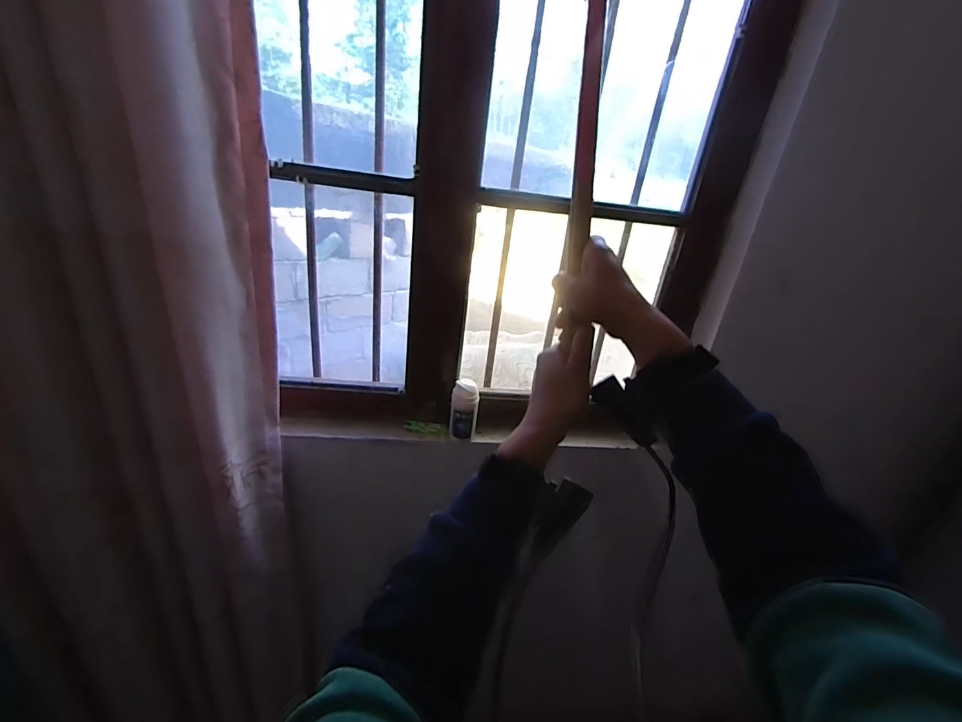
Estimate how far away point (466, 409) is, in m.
0.726
